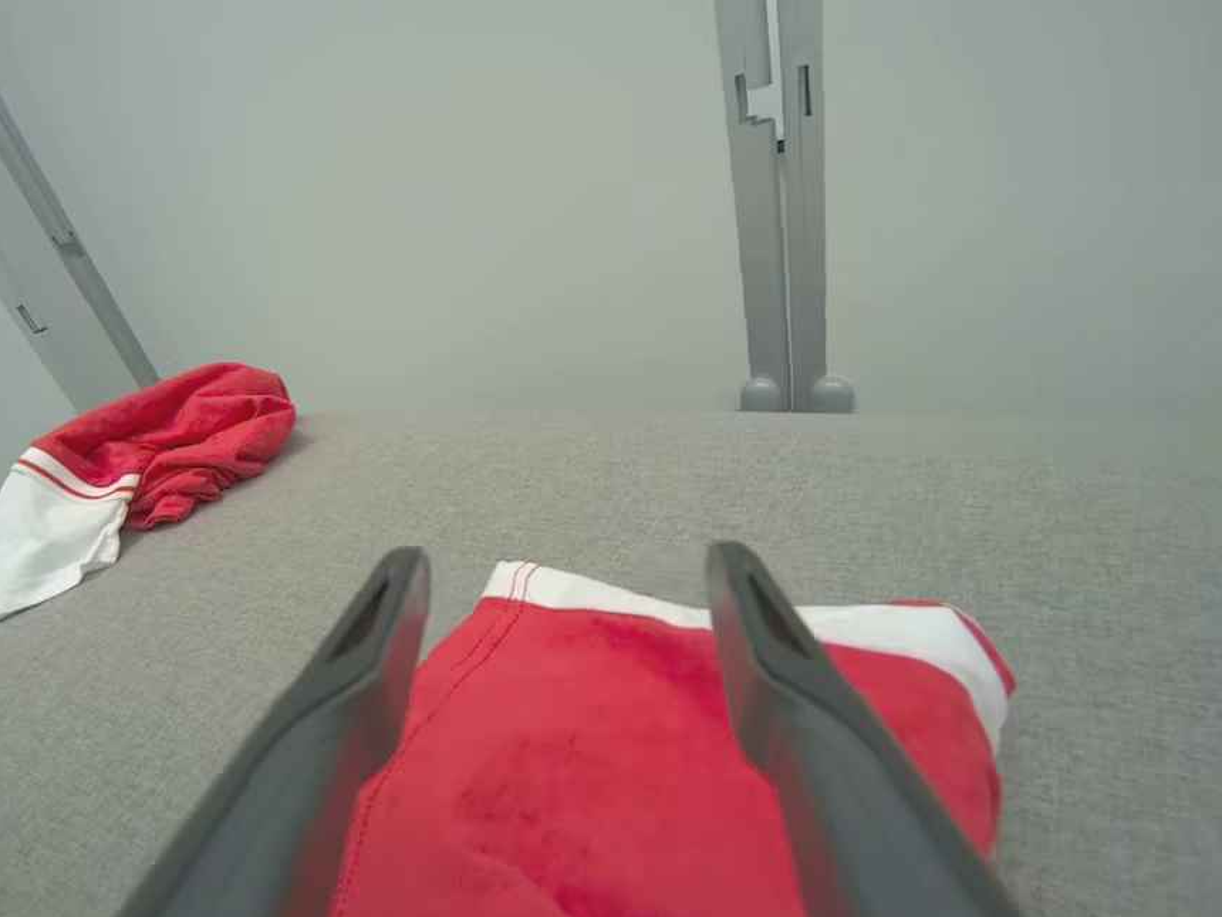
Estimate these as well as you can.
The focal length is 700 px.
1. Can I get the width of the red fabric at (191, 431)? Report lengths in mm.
139 mm
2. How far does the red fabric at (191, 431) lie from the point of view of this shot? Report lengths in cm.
49.1 cm
